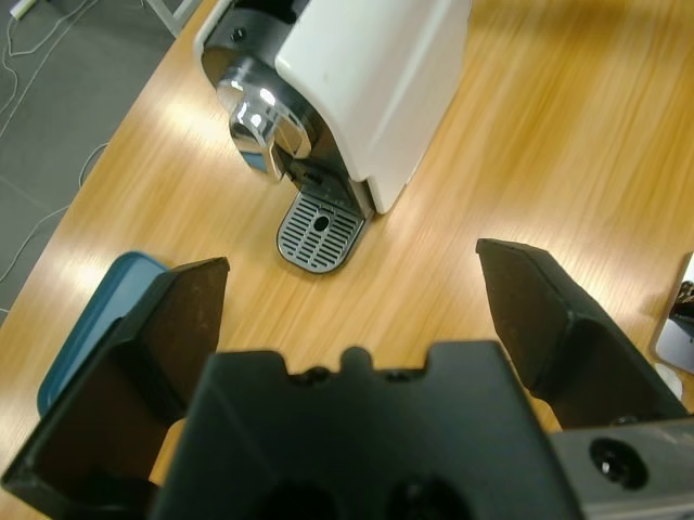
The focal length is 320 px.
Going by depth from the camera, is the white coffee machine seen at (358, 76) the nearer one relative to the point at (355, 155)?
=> Yes.
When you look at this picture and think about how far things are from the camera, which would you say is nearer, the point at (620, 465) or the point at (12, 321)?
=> The point at (620, 465).
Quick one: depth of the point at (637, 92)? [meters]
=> 0.328 metres.
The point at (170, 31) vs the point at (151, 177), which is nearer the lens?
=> The point at (151, 177).
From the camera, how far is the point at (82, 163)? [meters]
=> 1.498 metres.
